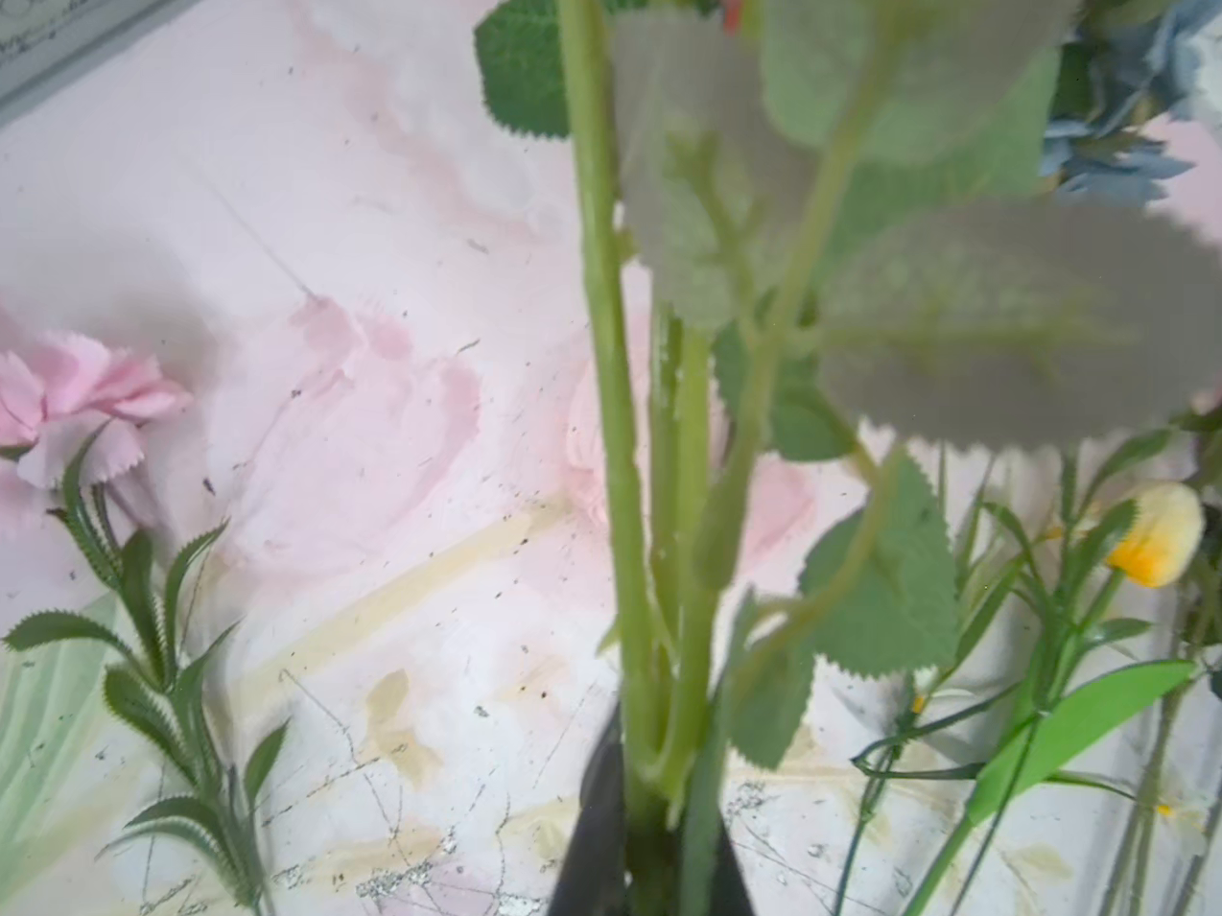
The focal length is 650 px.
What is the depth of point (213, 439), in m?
0.23
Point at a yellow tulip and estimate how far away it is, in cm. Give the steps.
Pixel: (1151, 555)
Edges: (1139, 583), (1180, 483)
Size in the image = √((1180 - 1139)² + (583 - 483)²) = 108 px
Actual size ≈ 4.4 cm
Distance = focal length · actual size / size in the image = 650 · 4.4 / 108 = 26.5 cm
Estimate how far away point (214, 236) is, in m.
0.24
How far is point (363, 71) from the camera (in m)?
0.26
